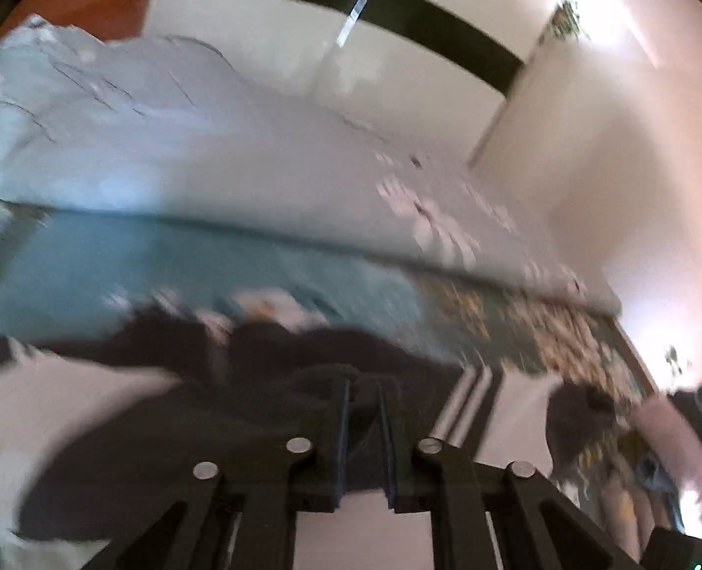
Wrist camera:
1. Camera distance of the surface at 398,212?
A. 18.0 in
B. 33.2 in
A
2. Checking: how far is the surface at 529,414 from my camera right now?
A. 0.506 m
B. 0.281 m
B
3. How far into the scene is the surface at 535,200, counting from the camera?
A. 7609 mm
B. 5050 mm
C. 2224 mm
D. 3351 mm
C
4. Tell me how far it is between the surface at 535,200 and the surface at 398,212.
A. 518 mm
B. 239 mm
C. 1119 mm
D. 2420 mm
D
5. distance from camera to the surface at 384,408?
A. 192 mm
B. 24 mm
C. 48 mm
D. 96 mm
D
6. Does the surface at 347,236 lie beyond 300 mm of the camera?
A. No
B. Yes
B
